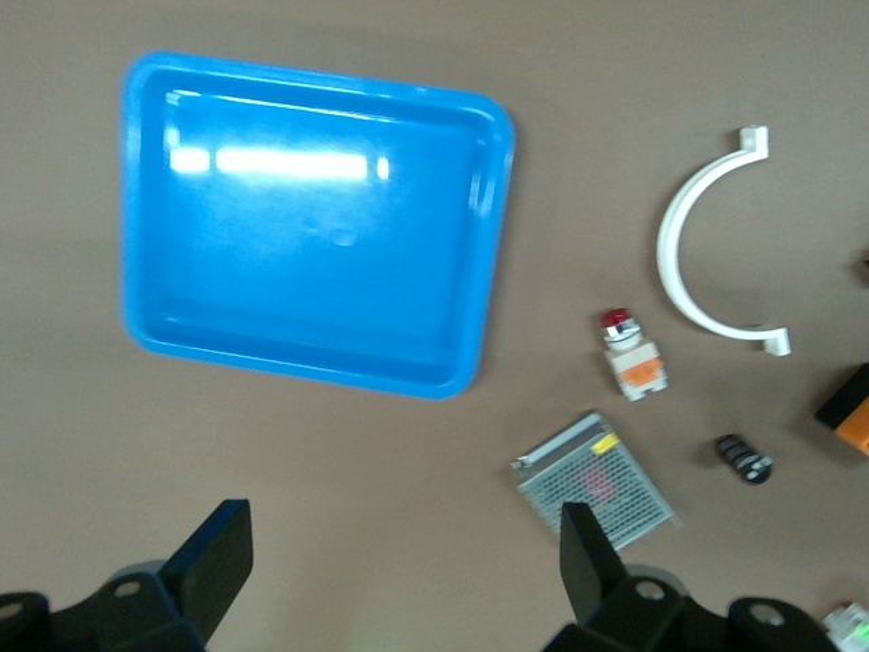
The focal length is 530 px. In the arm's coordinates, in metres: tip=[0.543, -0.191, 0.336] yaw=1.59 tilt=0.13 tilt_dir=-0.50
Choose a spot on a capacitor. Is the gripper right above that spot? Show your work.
Capacitor: at (752, 467)
Going straight down, the gripper lands at: (450, 327)
Error right in the picture ≈ 0.265 m
Error up in the picture ≈ -0.117 m
Picture right, in the arm's axes = (cos(yaw), sin(yaw)) = (cos(1.59), sin(1.59)) = (-0.019, 1.000)
Picture up, in the arm's axes = (-sin(yaw), cos(yaw)) = (-1.000, -0.019)
Move = error right × picture right + error up × picture up = 0.265 × (-0.019, 1.000) + (-0.117) × (-1.000, -0.019) = (0.112, 0.267) m
Target = tip + move = (0.543, -0.191) + (0.112, 0.267) = (0.655, 0.076) m
Distance to move = √(0.112² + 0.267²) = 0.290 m
Lined up (within 0.02 m)? 0.290 ≥ 0.02, so no
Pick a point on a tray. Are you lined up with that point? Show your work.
Tray: at (312, 213)
Going straight down, the gripper lands at: (450, 327)
Error right in the picture ≈ -0.125 m
Error up in the picture ≈ 0.107 m
Picture right, in the arm's axes = (cos(yaw), sin(yaw)) = (cos(1.59), sin(1.59)) = (-0.019, 1.000)
Picture up, in the arm's axes = (-sin(yaw), cos(yaw)) = (-1.000, -0.019)
Move = error right × picture right + error up × picture up = -0.125 × (-0.019, 1.000) + 0.107 × (-1.000, -0.019) = (-0.105, -0.127) m
Target = tip + move = (0.543, -0.191) + (-0.105, -0.127) = (0.438, -0.318) m
Distance to move = √((-0.105)² + (-0.127)²) = 0.165 m
Lined up (within 0.02 m)? 0.165 ≥ 0.02, so no
